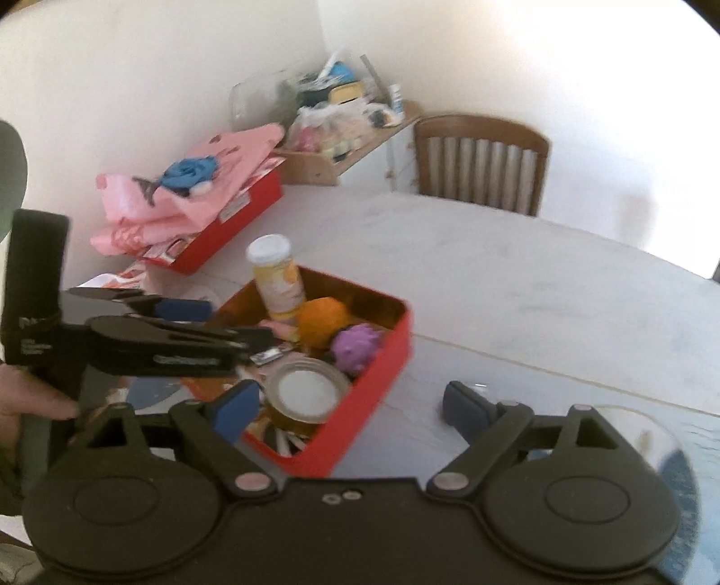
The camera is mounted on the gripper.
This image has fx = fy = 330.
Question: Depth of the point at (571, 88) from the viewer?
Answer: 27.3 inches

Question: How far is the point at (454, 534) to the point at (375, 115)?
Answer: 40.1 inches

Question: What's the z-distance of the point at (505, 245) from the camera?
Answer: 17.7 inches

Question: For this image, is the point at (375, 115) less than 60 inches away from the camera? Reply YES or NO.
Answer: YES

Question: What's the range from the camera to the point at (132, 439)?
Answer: 2.5 inches

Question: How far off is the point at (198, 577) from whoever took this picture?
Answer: 1.2 inches

